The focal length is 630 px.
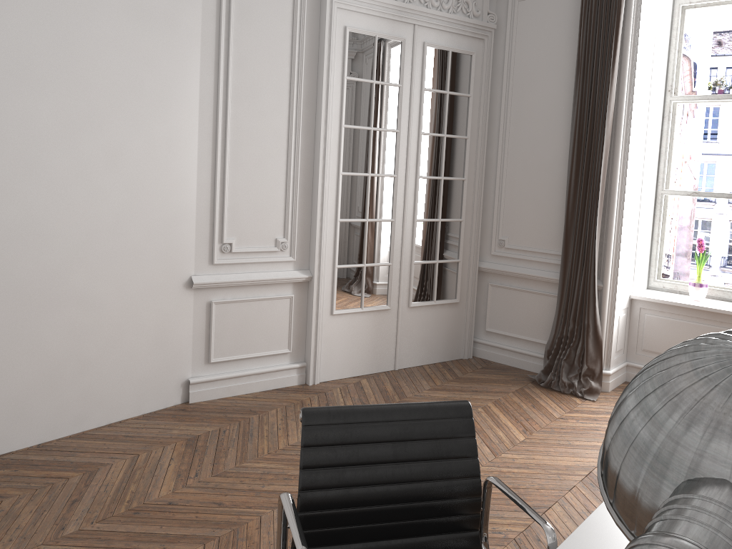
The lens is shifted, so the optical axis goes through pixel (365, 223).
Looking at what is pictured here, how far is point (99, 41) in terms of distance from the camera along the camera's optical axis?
3.40 m

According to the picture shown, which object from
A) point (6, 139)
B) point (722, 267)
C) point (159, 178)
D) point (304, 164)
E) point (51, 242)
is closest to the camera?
point (6, 139)

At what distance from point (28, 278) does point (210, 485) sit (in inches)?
55.1

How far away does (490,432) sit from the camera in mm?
3820

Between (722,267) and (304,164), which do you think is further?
(722,267)

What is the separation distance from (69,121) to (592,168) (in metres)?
3.48

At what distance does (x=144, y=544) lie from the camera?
2536 millimetres

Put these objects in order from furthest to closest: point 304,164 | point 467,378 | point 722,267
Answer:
1. point 722,267
2. point 467,378
3. point 304,164

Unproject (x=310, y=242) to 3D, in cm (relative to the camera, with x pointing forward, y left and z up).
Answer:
(444, 39, -14)

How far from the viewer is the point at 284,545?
5.24 feet

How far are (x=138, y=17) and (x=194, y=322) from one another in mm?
1858

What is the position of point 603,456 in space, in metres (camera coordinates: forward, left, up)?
(0.48, -0.18, -0.18)

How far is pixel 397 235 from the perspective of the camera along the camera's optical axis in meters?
4.80

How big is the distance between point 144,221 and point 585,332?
316 cm

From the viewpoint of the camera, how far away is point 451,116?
498 cm

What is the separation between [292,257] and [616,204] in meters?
2.37

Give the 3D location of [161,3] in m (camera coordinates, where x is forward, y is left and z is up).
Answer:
(3.66, 1.18, 1.27)

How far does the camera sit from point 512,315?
204 inches

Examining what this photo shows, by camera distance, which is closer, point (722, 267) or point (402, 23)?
point (402, 23)

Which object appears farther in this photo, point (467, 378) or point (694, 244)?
point (694, 244)

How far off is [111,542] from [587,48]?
423 cm

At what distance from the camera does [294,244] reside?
4.36m

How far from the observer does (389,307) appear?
481 centimetres
